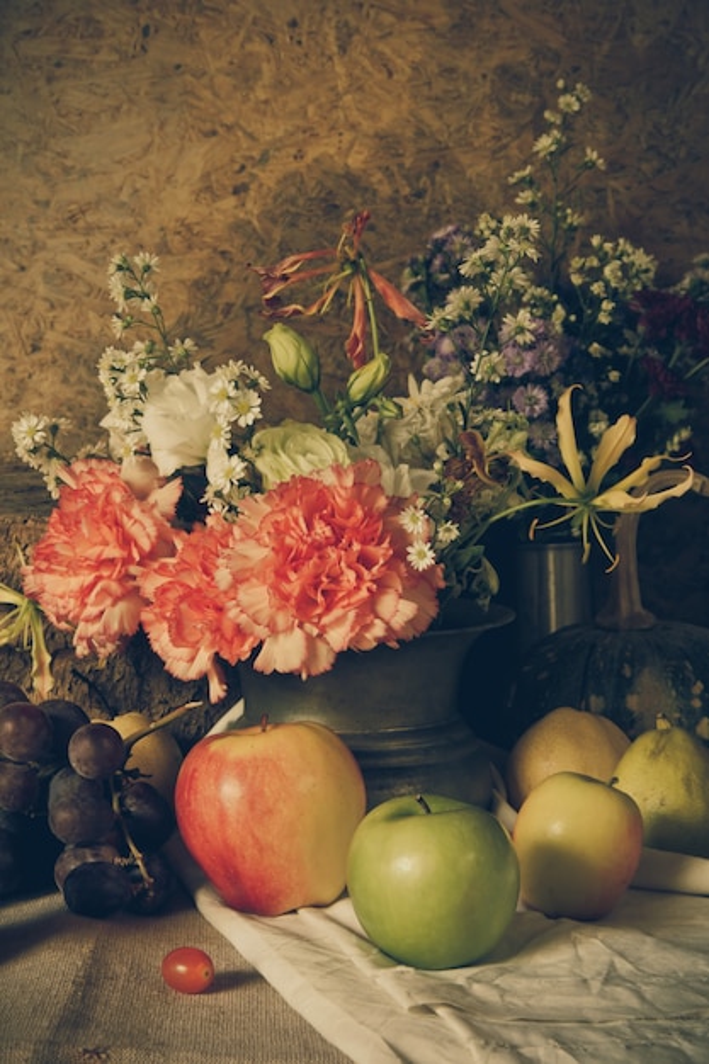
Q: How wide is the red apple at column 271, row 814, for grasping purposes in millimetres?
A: 80 mm
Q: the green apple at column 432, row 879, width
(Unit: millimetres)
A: 72 mm
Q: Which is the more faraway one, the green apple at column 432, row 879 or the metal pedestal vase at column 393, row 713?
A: the metal pedestal vase
